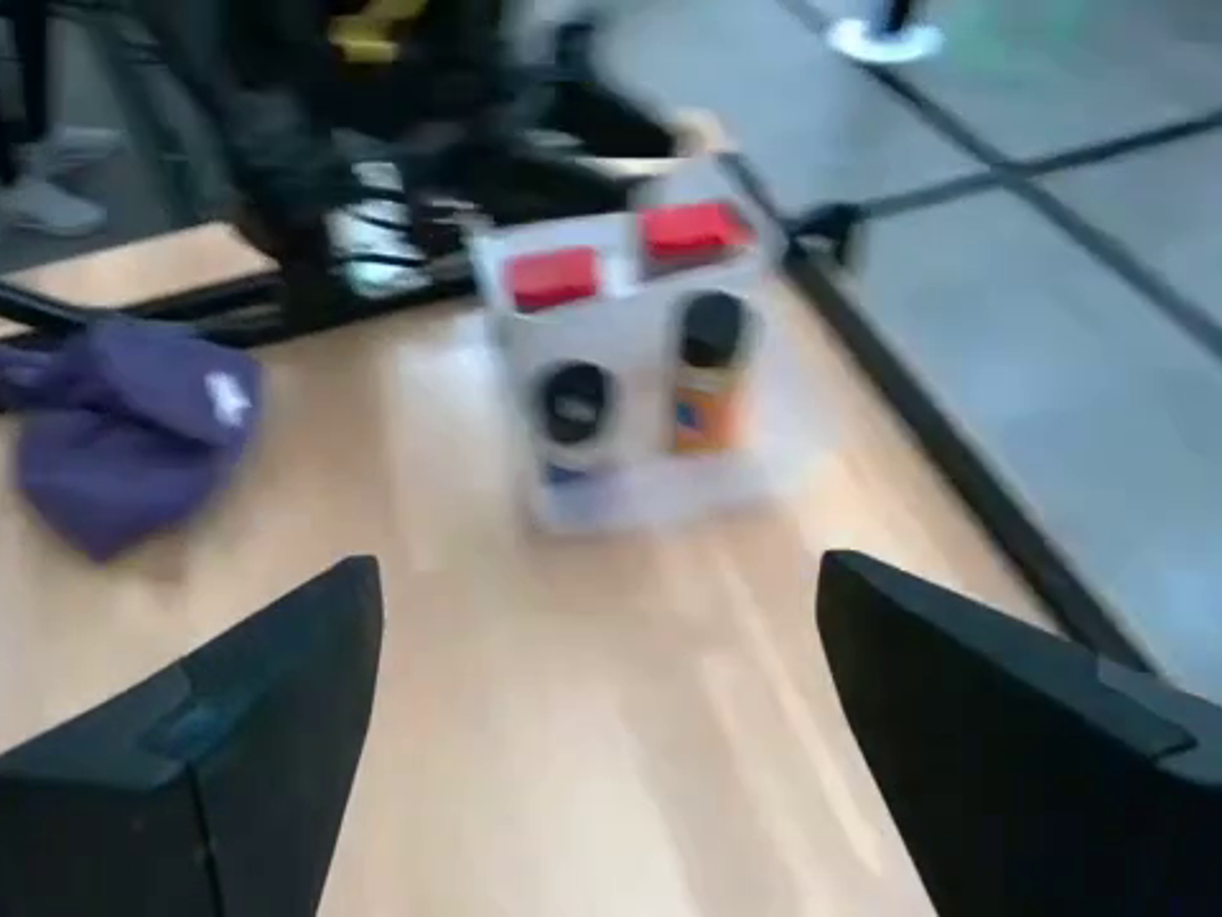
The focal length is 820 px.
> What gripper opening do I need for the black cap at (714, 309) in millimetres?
37
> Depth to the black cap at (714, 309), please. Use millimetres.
495
